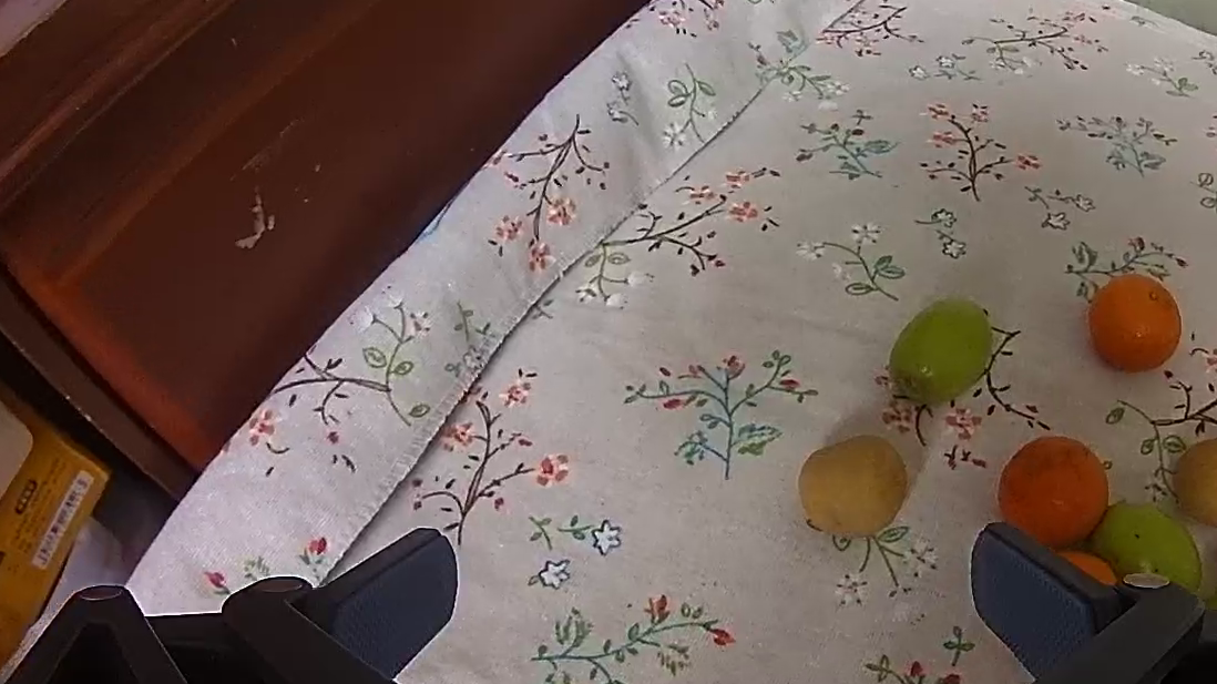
Q1. If you swept your gaze across the photo from one side edge to the other, which edge, right or left, should you start from to reach the orange at column 1053, row 492 as early as possible?
A1. Right.

Q2. If x-coordinates increased from the right edge toward the left edge, would the tan fruit at column 850, row 482 have a lower x-coordinate than the green fruit at column 1134, row 538?
A2. No.

Q3. From the camera's view, which side of the tan fruit at column 850, row 482 faces away from the orange at column 1053, row 492, right or left, so a sideways reach there won't hit the orange at column 1053, row 492?
A3. Left.

